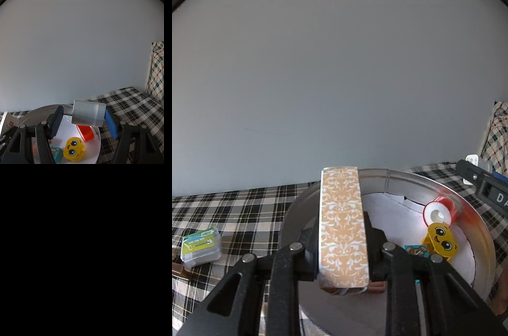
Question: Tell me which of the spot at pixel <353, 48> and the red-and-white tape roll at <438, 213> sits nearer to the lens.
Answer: the red-and-white tape roll at <438, 213>

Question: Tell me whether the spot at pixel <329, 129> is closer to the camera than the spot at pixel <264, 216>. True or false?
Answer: false

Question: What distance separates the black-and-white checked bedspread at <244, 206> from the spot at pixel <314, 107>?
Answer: roughly 0.244 m

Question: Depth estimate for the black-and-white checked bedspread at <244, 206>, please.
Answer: roughly 0.271 m

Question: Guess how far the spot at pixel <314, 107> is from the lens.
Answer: roughly 0.292 m

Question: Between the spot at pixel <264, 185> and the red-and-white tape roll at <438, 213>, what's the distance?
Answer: roughly 0.353 m

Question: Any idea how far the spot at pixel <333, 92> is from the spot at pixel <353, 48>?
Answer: roughly 0.106 m

